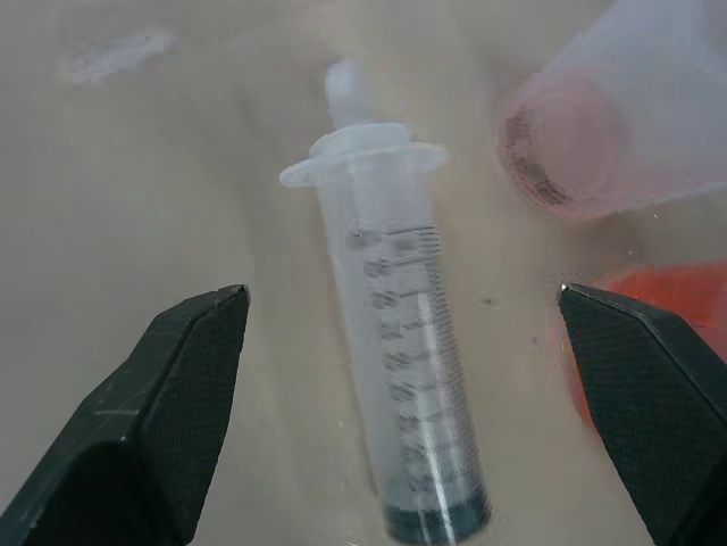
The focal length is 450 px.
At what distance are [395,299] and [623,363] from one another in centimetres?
6.5

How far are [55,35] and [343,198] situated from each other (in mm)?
114

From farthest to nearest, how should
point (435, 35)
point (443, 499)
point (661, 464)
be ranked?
point (435, 35) > point (443, 499) > point (661, 464)

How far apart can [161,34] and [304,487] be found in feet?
0.517

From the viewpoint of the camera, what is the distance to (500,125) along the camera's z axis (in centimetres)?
17.4

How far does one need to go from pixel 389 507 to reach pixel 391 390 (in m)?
0.034

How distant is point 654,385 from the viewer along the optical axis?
6.8 cm

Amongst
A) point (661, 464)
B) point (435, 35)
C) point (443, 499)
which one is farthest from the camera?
point (435, 35)

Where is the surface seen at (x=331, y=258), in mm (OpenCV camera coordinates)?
(-11, -5, 149)

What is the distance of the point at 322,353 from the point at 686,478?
0.100m

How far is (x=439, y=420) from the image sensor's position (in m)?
0.128

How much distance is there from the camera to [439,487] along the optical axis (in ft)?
0.403

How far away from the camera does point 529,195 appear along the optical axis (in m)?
0.170

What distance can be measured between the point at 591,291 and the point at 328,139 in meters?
0.084

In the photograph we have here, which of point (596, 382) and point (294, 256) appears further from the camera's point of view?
point (294, 256)

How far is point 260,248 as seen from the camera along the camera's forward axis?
14.5cm

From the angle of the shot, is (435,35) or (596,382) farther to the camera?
(435,35)

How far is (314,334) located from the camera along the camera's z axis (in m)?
0.143

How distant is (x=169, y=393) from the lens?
6.3 centimetres

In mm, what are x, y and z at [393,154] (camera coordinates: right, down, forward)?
(8, -35, 133)

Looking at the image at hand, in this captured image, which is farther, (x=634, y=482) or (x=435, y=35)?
(x=435, y=35)

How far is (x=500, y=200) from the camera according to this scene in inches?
6.65

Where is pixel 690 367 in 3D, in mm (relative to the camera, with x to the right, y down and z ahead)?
(46, 14, 64)
